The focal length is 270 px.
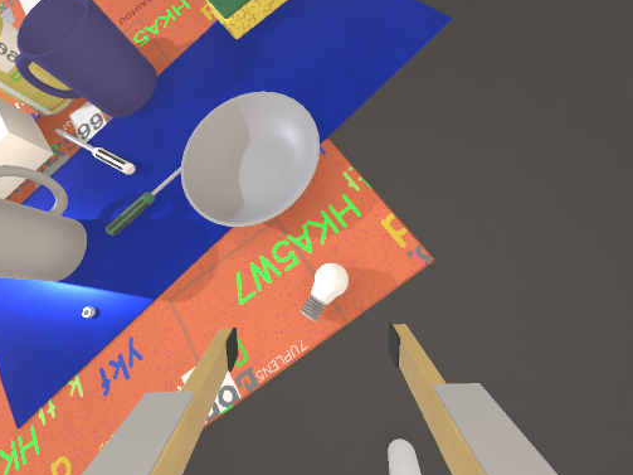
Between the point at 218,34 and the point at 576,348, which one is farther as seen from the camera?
the point at 576,348

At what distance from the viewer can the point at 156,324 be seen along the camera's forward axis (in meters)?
0.264

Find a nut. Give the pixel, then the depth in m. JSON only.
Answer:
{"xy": [88, 311], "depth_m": 0.281}

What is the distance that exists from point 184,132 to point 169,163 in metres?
0.040

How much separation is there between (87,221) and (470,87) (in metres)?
1.409

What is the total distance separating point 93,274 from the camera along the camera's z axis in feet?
0.959

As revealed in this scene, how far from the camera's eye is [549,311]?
91.6 centimetres

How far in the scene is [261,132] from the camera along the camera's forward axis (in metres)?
0.285

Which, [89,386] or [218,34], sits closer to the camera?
[89,386]

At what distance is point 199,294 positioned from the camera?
0.263 meters

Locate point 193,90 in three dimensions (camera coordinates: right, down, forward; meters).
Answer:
(-0.151, -0.179, 0.329)

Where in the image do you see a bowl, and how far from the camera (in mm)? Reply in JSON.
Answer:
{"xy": [249, 159], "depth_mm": 282}

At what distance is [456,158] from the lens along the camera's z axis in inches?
43.69

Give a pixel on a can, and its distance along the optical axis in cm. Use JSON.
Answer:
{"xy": [13, 80], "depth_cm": 32.0}

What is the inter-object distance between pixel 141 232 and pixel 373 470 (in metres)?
1.070

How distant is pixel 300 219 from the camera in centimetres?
26.0

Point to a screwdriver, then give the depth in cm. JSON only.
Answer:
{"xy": [136, 208], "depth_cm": 28.9}

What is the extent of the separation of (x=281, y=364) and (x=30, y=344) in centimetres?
28.3

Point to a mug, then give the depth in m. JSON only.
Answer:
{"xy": [34, 234], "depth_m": 0.257}

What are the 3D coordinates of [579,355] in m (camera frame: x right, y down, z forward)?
(0.839, 0.379, 0.870)

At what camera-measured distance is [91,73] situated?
286mm

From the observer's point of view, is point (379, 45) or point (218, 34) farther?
point (218, 34)

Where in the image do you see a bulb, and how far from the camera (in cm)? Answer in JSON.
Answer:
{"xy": [325, 289], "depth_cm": 21.4}
